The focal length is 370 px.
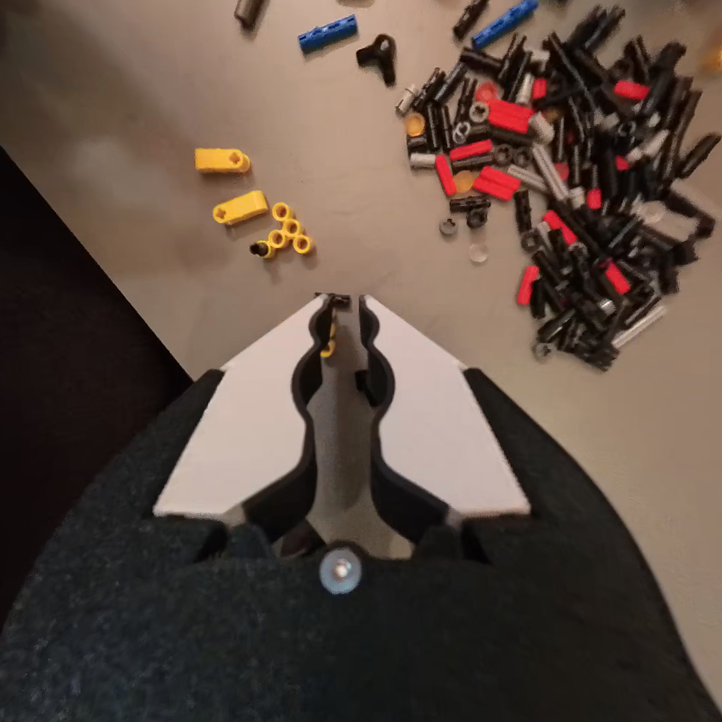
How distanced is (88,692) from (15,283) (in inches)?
7.56

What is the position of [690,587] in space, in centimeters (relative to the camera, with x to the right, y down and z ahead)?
(15.2, 10.3, 18.3)

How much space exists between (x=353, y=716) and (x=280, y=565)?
18 millimetres

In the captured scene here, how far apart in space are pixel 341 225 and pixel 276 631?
14.6cm

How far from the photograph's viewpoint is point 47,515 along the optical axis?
167 millimetres

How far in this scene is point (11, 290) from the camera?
0.538 ft

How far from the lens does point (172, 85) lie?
152 millimetres

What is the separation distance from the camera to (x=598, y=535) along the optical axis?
0.209 feet

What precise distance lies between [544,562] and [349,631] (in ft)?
0.104

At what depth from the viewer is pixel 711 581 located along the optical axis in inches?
7.15

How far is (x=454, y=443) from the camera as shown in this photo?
78 mm

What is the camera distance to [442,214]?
15.4 cm

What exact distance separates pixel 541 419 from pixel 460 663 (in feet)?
0.471

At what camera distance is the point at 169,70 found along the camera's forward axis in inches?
5.92

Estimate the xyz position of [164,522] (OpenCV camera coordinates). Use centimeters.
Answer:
(-3.3, 2.7, 6.3)

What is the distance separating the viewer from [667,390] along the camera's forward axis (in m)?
0.162

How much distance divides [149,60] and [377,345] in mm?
165

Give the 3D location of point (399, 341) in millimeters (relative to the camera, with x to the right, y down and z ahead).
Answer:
(11, -7, 108)
